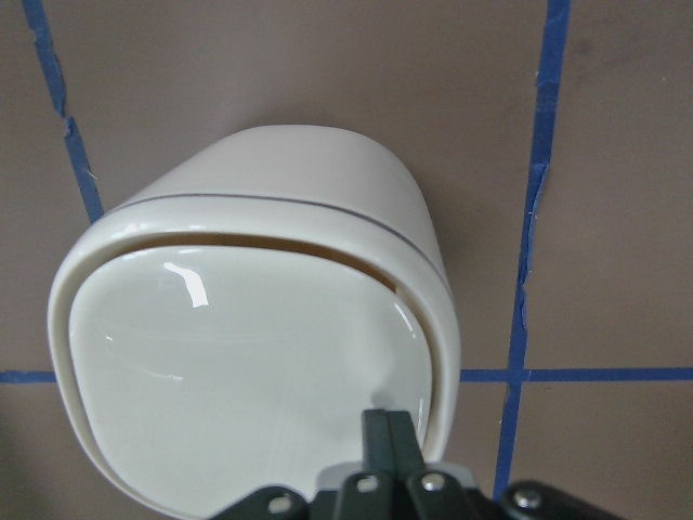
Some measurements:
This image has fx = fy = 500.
[request] At what distance from the camera does the surface at column 280, row 439 appear? Measure in centimetres.
[reply] 16.2
[request] At what distance from the camera does the surface at column 148, row 206 appear? Measure in centimetres.
[reply] 13.7
[request] At what distance from the camera does the surface at column 366, row 432 appear? Measure in centimetres.
[reply] 14.2
[request] At what distance from the camera does the surface at column 551, row 193 appear? Measure in centimetres.
[reply] 25.9
[request] At what distance from the camera does the surface at column 209, row 376 appear? Measure in centimetres.
[reply] 15.1
[request] At what distance from the camera does the surface at column 209, row 247 appear? Measure in centimetres.
[reply] 13.2
[request] Where along the depth axis is the surface at column 600, row 439, counting from the camera? Measure in centimetres.
[reply] 33.6
